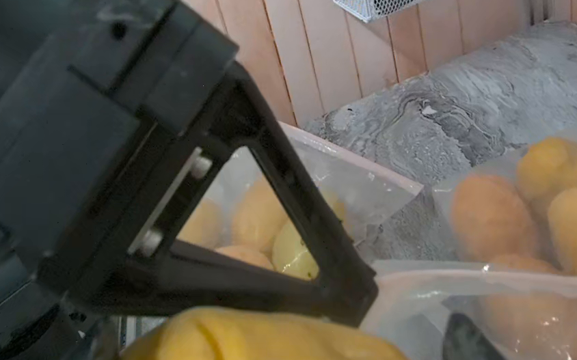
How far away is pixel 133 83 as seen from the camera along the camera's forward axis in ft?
0.288

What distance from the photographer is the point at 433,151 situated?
0.552 metres

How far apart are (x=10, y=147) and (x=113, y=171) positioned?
1.9 cm

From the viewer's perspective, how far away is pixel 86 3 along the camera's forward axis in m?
0.084

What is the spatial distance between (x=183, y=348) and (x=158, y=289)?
2.6 centimetres

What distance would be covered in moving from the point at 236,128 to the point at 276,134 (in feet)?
0.034

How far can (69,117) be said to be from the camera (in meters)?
0.086

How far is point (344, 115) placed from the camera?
0.678m

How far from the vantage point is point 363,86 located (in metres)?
0.774

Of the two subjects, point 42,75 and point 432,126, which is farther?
point 432,126

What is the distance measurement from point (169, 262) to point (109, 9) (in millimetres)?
57

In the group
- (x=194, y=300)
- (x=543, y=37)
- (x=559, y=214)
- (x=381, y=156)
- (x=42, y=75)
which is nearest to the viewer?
(x=42, y=75)

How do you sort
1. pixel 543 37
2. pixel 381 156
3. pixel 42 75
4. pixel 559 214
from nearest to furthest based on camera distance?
pixel 42 75, pixel 559 214, pixel 381 156, pixel 543 37

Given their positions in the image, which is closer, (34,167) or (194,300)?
(34,167)

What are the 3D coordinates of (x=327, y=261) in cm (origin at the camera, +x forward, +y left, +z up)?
(13.6, -1.1, -2.0)

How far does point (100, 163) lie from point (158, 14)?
0.029m

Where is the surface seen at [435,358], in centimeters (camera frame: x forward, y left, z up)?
(24.9, -7.3, -8.0)

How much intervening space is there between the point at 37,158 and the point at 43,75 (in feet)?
0.048

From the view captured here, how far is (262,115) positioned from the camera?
113mm

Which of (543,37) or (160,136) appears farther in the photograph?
(543,37)

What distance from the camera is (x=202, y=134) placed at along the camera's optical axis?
10.3cm

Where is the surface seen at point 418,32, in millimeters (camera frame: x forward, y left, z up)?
(744, -219, 234)

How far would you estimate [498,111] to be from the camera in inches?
22.75
